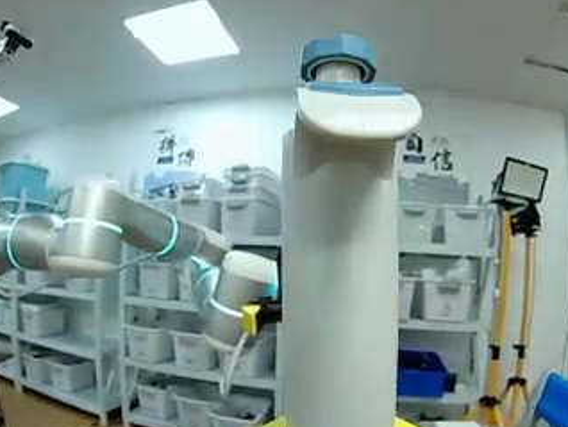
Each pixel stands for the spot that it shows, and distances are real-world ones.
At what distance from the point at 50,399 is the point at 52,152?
2480 millimetres

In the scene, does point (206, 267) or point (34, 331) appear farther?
point (34, 331)

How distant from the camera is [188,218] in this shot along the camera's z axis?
235.0 cm

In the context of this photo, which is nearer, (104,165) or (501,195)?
(501,195)

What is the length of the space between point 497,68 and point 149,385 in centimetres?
327.9

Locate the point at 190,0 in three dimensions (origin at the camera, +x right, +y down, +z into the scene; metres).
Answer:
(-0.580, -1.256, 1.913)

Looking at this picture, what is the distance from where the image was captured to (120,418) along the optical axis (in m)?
2.39

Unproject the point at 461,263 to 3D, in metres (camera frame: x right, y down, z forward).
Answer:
(0.888, 0.232, 1.733)

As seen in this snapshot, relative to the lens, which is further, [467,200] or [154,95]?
[154,95]

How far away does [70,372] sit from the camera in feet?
8.23

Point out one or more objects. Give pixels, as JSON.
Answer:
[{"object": "pipette", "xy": [342, 351]}]

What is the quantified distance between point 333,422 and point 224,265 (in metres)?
0.59

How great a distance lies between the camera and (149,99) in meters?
3.20

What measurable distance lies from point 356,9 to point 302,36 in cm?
43.1

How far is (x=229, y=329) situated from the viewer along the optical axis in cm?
60.4

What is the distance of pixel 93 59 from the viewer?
247.2 cm

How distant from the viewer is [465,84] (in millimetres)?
2472

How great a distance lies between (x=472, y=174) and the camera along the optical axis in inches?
97.43
